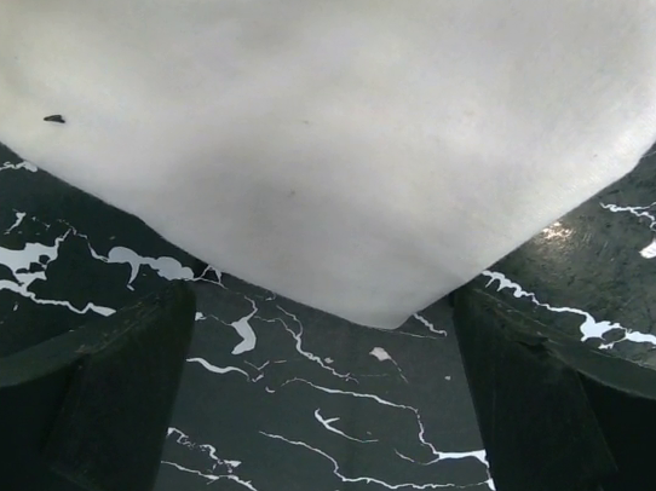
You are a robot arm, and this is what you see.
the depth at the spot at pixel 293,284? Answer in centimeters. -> 14.3 centimeters
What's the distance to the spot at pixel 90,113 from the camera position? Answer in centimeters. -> 12.2 centimeters
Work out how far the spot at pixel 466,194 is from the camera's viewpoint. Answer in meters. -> 0.117 meters
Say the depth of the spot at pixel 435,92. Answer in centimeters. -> 10.8 centimeters
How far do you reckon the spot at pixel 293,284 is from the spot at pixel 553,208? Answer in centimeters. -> 7.5 centimeters
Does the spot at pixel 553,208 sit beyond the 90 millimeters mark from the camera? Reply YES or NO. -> YES
